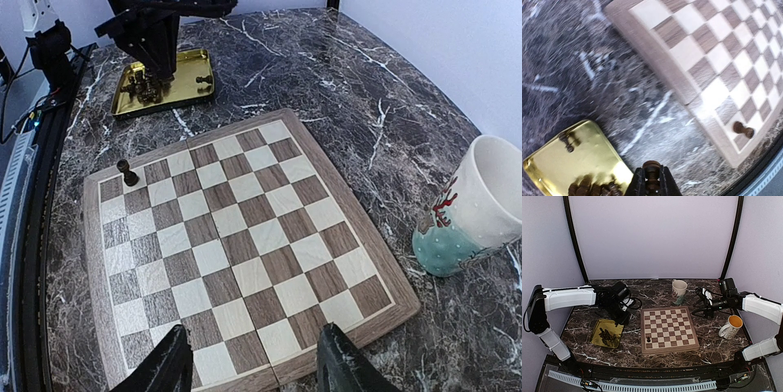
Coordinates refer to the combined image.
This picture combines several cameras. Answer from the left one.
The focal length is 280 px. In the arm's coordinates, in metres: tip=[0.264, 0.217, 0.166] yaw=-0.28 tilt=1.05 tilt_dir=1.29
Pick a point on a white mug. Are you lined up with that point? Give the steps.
White mug: at (473, 204)
Where the gripper would land if it went straight down: (255, 353)
Offset right in the image ≈ 0.167 m
Offset up in the image ≈ 0.080 m
Image right, in the arm's axes = (cos(yaw), sin(yaw)) = (cos(-0.28), sin(-0.28)) = (0.961, -0.276)
Image up, in the arm's axes = (-sin(yaw), cos(yaw)) = (0.276, 0.961)
Move = offset right × image right + offset up × image up = 0.167 × (0.961, -0.276) + 0.080 × (0.276, 0.961) = (0.183, 0.031) m
Goal = tip + move = (0.264, 0.217) + (0.183, 0.031) = (0.447, 0.248) m
Distance to move = √(0.183² + 0.031²) = 0.186 m
Lined up (within 0.02 m)? 0.186 ≥ 0.02, so no
